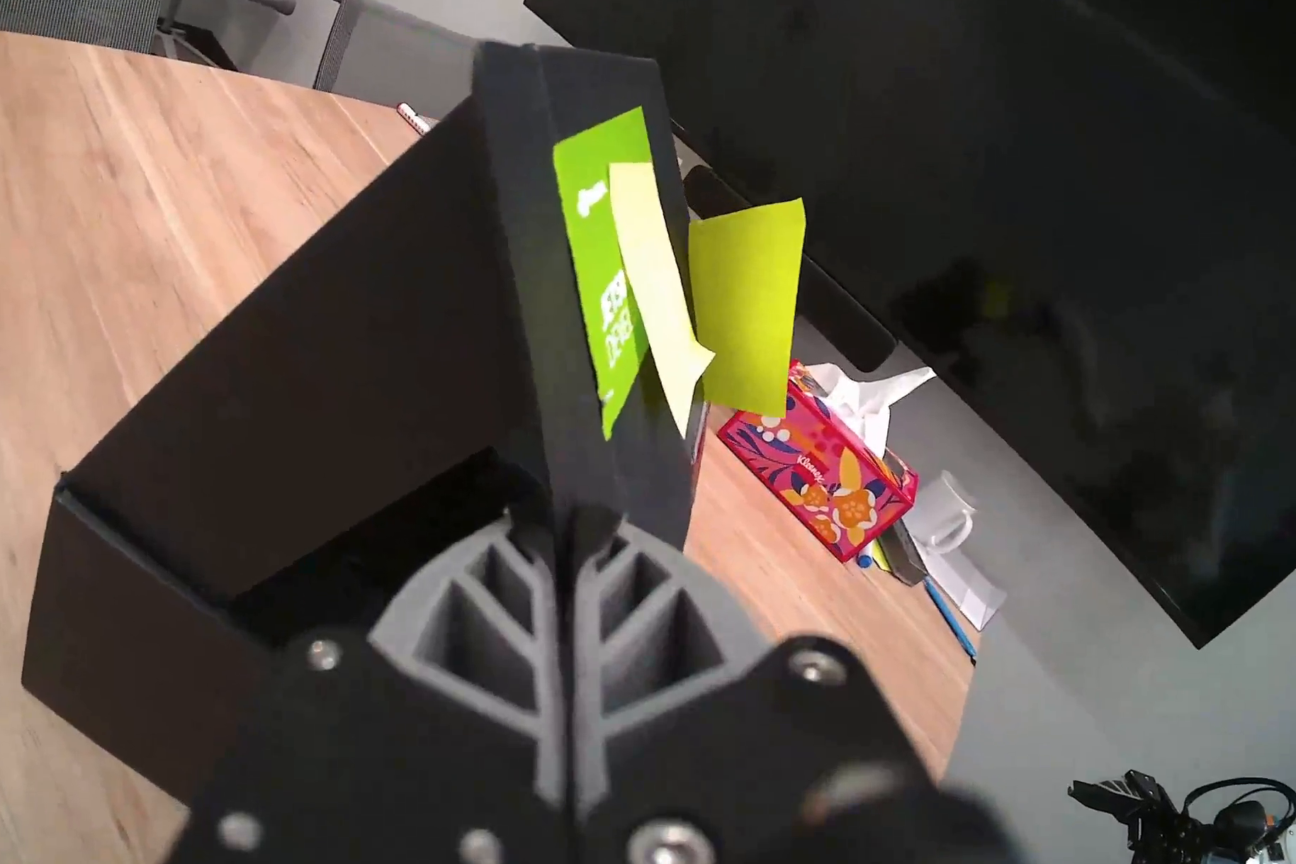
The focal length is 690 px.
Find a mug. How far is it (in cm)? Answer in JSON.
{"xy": [938, 521], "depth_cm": 100.8}
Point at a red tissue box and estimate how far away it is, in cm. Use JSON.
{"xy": [812, 462], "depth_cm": 84.0}
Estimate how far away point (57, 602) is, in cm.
22.1
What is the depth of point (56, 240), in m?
0.48
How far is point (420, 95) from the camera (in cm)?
120.4
